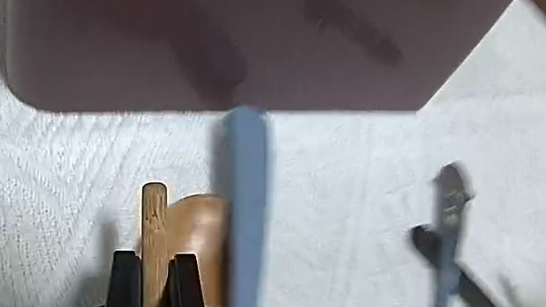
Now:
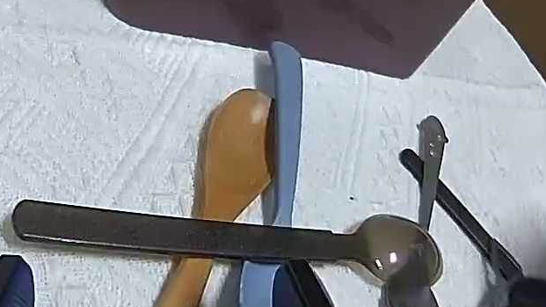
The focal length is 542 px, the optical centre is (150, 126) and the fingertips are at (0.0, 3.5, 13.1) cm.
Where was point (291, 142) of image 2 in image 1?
[249, 267]
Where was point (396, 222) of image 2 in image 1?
out of view
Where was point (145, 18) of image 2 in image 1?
[59, 95]
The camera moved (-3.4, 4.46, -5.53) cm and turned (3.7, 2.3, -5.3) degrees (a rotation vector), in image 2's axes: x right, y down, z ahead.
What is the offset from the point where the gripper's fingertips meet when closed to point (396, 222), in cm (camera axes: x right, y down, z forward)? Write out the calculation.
Match in image 1: out of view, so can't triangulate
Depth ≈ 19.2 cm
Right of the camera ≈ 9.5 cm
Down from the camera ≈ 3.7 cm
From the fingertips = (right, down, depth) - fingertips = (9.5, 3.7, 19.2) - (0.0, 3.5, 13.1) = (9.5, 0.2, 6.1) cm
Between the fingers? no
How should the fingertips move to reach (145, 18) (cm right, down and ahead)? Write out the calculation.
Match in image 1: (59, 95)
Lens distortion: small
With the camera's turn undone = (59, 95) rotated by (-3.7, -2.3, 5.3) degrees = (38, 121)
Disparity in x = 38 - 145 = -107 px
Pixels from centre = 38 - 150 = -112 px
Depth = (focal length · move right - pixels from centre · move ahead) / disparity = (542 · (-3.4) - (-112) · (-5.53)) / (-107) = (-1842.8 - 619.36) / (-107) = -2462.16 / (-107) = 23.0 cm
Right of the camera = (x - centre x) · depth / focal length = (145 - 150) · 23.0 / 542 = -0.2 cm
Down from the camera = (y - centre y) · depth / focal length = (18 - 126) · 23.0 / 542 = -4.6 cm
From the fingertips = (right, down, depth) - fingertips = (-0.2, -4.6, 23.0) - (0.0, 3.5, 13.1) = (-0.2, -8.1, 9.9) cm
Between the fingers? no
